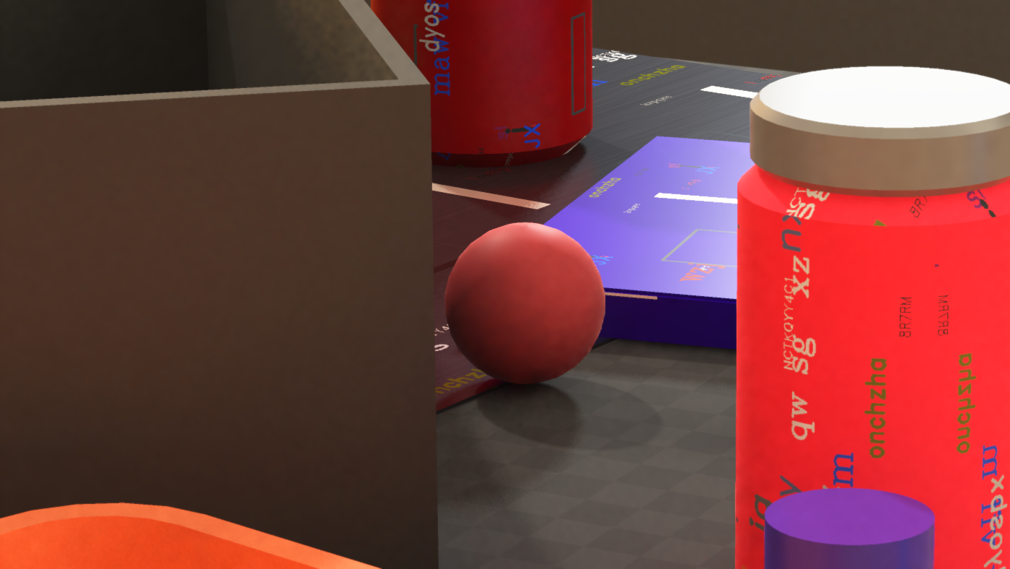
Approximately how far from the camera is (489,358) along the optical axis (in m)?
1.006

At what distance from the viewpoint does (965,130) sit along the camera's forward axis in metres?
0.798

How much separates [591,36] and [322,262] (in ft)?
1.418

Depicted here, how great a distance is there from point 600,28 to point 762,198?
3.086m

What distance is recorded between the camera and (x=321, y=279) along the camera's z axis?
84.1cm

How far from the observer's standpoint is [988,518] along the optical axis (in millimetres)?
822

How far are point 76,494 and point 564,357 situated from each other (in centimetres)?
19.9

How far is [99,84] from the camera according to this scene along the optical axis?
120.2 centimetres

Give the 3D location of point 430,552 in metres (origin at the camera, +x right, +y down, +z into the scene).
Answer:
(-0.017, 0.060, 0.863)

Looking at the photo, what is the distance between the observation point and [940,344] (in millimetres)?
805

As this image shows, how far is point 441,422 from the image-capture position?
0.995 metres

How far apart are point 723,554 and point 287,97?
15.9 cm

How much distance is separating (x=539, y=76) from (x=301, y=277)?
406 millimetres

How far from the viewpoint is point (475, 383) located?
1023mm

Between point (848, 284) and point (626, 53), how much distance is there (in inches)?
23.94

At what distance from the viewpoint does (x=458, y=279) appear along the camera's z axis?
3.308 ft

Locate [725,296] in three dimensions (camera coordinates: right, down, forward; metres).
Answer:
(0.060, 0.003, 1.049)

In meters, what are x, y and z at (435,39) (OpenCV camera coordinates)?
(-0.022, -0.079, 1.231)
